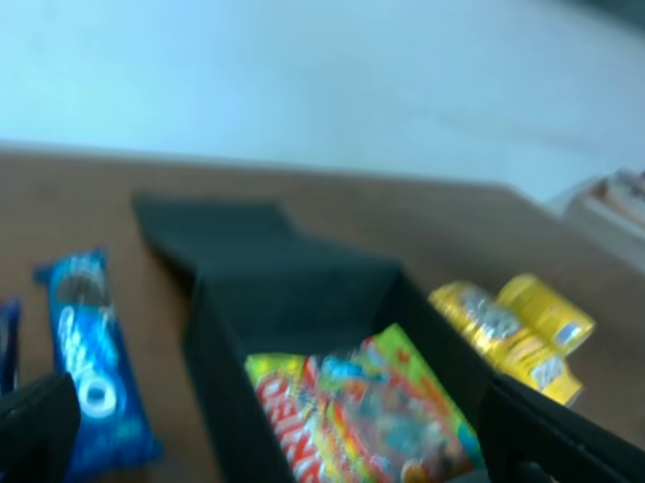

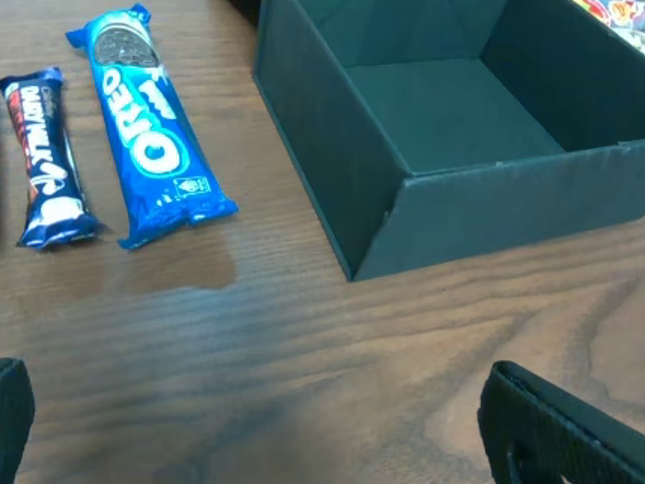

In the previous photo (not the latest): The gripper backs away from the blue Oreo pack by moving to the right.
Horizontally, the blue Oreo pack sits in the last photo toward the left.
